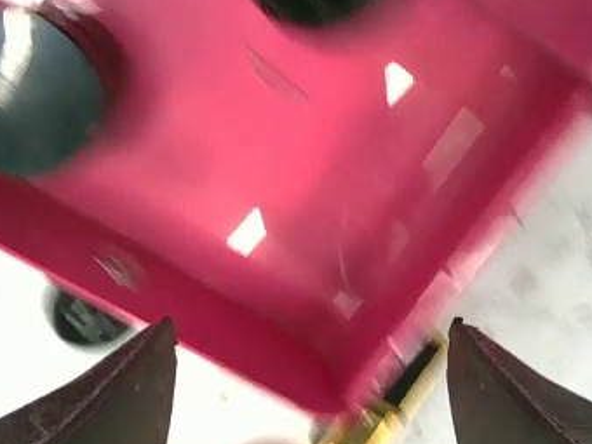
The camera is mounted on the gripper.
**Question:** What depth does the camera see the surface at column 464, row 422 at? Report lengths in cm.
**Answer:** Close to 13.0 centimetres.

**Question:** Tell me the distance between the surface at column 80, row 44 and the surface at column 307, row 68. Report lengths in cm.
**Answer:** That's roughly 6.7 centimetres.

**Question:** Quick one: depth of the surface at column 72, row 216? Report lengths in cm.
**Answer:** Roughly 21.6 centimetres from the viewpoint.

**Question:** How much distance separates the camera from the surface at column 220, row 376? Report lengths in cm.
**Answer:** Maybe 30.0 centimetres.

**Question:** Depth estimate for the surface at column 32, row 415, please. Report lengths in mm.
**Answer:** 96 millimetres or so.

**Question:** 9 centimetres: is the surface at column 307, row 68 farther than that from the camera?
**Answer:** yep

